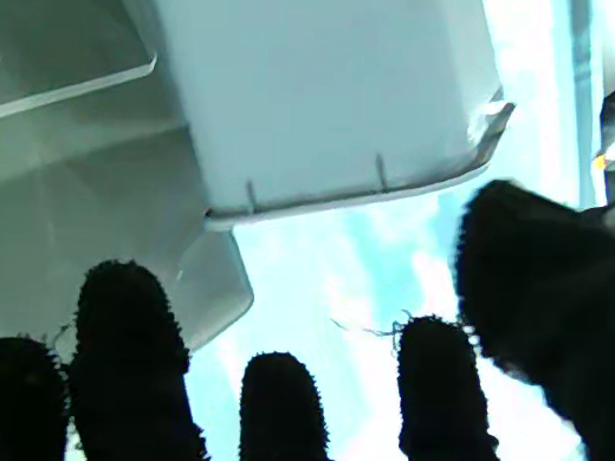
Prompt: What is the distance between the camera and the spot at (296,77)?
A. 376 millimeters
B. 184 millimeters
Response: A. 376 millimeters

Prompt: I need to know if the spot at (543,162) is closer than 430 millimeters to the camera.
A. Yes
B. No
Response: B. No

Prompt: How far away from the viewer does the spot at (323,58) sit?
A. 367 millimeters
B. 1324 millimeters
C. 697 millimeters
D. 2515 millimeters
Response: A. 367 millimeters

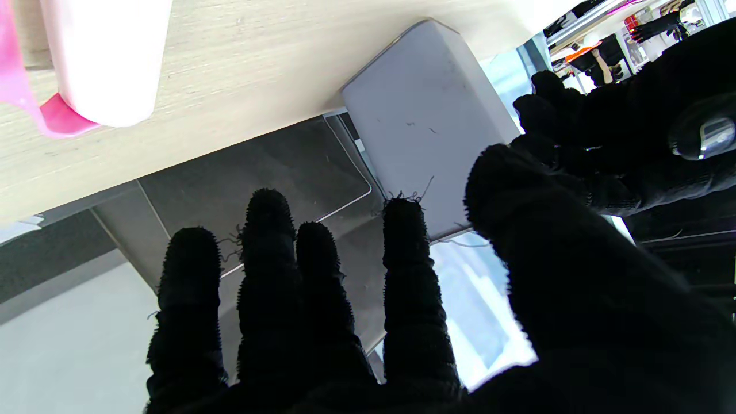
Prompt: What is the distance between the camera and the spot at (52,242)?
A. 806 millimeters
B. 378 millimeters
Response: B. 378 millimeters

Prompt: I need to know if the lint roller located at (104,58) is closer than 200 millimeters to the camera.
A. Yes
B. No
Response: A. Yes

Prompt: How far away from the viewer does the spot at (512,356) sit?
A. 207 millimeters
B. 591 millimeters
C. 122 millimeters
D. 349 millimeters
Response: B. 591 millimeters

